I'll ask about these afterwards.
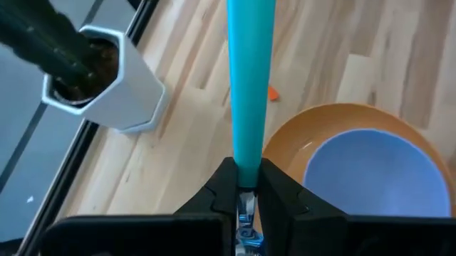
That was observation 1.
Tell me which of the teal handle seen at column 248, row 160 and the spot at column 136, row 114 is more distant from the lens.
spot at column 136, row 114

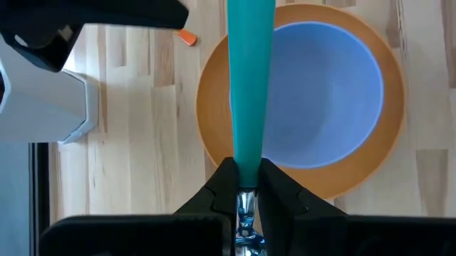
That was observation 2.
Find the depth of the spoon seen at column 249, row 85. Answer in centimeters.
7.4

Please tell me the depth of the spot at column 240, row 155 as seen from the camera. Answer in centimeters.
9.1

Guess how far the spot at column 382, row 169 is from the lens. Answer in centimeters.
28.2

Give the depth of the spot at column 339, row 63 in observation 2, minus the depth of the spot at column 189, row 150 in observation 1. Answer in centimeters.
-15.3

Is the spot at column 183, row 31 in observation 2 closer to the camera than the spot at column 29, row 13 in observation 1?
No.

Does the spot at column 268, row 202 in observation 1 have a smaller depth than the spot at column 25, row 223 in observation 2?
Yes.

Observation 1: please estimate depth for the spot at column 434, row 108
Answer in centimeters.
33.8

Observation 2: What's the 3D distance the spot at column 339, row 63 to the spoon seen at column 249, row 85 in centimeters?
21.3

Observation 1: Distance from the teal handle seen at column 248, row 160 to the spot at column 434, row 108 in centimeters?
38.9

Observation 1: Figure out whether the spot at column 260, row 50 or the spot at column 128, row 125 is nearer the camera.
spot at column 260, row 50

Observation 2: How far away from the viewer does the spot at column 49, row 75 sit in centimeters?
32.4

